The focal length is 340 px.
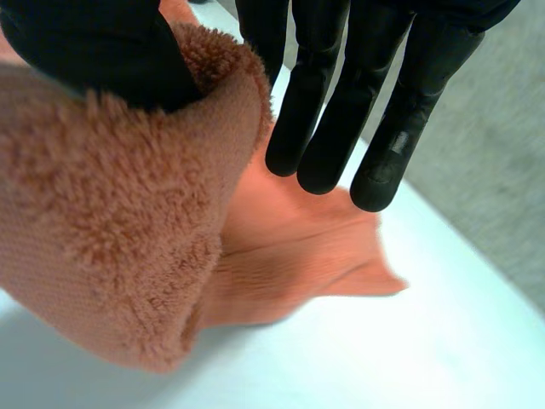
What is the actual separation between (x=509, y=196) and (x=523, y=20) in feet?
0.910

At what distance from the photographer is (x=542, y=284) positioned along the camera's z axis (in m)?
0.542

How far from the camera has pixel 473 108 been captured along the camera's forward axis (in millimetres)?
575

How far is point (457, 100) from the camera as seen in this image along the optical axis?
0.582 meters

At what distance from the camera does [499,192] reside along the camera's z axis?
0.583 meters

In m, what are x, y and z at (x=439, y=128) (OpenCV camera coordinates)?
(0.311, -0.134, 0.608)

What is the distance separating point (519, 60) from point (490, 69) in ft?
0.124

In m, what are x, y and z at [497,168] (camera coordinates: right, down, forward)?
(0.396, -0.058, 0.577)

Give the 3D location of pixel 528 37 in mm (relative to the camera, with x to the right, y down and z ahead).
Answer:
(400, -253, 514)

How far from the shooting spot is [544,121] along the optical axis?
53.4cm

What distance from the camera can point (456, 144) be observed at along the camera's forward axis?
0.602 metres

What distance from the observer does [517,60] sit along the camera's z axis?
0.529 meters

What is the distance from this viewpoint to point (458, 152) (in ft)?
1.983

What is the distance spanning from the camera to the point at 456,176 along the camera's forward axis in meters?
0.612
